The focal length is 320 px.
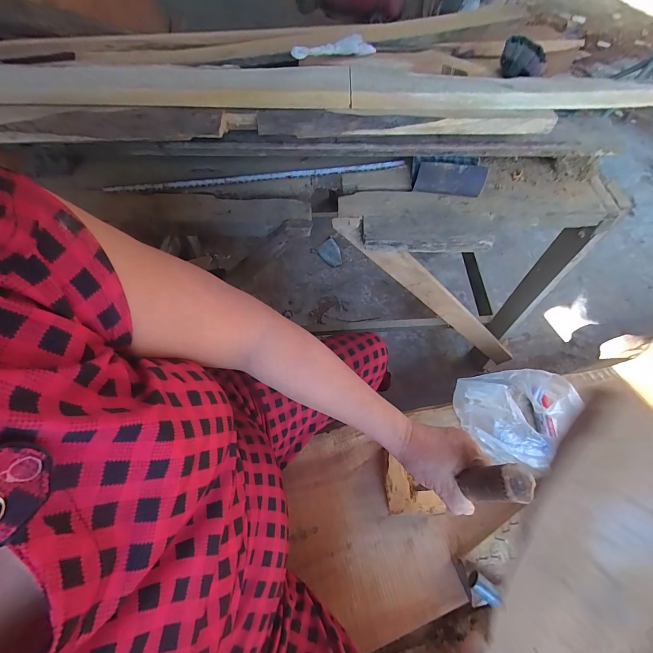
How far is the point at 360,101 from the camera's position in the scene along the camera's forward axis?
42.5 centimetres

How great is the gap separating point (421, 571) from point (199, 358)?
1.478 feet

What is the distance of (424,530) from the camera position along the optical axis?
1.623 ft

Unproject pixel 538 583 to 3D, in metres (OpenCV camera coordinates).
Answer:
(0.109, 0.132, 0.166)

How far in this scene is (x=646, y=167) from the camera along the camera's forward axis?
1711 mm

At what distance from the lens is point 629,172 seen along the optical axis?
169.2cm

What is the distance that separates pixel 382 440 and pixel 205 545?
19.9 cm

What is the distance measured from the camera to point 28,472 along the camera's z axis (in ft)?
0.42

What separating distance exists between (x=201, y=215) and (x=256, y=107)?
6.73 inches

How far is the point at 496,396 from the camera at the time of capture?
23.08 inches

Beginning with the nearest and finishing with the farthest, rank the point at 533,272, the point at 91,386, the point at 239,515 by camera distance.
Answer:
1. the point at 91,386
2. the point at 239,515
3. the point at 533,272

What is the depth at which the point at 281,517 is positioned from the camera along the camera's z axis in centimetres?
32.5

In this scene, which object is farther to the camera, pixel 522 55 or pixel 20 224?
pixel 522 55

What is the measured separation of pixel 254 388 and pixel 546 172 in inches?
22.99

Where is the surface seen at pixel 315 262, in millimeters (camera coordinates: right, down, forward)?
(-46, -255, 1284)

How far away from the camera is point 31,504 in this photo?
0.409 ft

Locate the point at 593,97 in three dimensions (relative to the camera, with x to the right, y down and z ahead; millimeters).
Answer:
(341, -294, 413)

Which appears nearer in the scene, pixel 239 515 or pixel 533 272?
pixel 239 515

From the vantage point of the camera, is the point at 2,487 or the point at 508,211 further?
the point at 508,211

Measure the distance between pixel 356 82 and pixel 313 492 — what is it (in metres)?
0.59

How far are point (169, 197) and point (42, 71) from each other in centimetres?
22.7

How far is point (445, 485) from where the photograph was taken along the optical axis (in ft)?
1.11

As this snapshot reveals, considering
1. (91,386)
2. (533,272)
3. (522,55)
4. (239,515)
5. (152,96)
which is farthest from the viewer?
(533,272)
